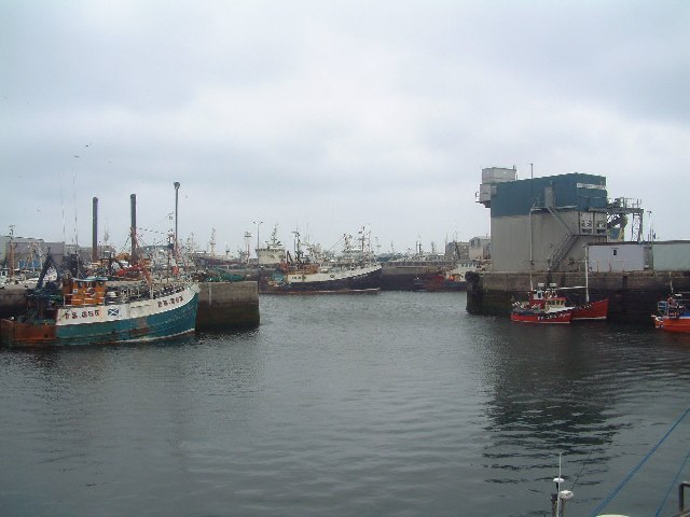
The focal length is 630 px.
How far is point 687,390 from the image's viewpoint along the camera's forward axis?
25.2 metres

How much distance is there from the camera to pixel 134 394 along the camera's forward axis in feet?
84.5

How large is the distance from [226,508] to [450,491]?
5.17 metres

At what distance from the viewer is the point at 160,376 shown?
29984 mm

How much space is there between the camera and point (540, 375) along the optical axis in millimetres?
29094

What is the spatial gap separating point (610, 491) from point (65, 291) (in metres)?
37.3

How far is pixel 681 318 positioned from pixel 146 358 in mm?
35725

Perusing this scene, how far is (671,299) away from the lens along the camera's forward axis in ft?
150

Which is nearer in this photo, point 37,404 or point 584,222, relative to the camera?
point 37,404

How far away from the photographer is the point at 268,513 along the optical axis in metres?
13.8

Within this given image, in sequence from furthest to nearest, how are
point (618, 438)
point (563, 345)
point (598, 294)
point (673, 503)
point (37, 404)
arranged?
point (598, 294), point (563, 345), point (37, 404), point (618, 438), point (673, 503)

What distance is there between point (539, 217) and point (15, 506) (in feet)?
191

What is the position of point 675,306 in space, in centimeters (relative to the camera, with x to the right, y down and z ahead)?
(2398, 348, 4562)

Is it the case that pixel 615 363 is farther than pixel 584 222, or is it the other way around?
pixel 584 222

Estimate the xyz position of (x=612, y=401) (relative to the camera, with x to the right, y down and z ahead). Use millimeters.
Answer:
(10013, 5339, 23500)

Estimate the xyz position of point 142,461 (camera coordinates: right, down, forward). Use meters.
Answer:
(-5.51, 5.53, 17.12)

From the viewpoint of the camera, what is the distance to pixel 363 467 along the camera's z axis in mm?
16266

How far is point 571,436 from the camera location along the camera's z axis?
1892 cm

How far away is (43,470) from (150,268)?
49012 mm

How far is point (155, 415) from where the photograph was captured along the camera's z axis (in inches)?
869

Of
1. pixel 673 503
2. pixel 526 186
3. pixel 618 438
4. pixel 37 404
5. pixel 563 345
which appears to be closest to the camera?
pixel 673 503

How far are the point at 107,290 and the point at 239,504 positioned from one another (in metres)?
36.7

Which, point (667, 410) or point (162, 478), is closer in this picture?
point (162, 478)
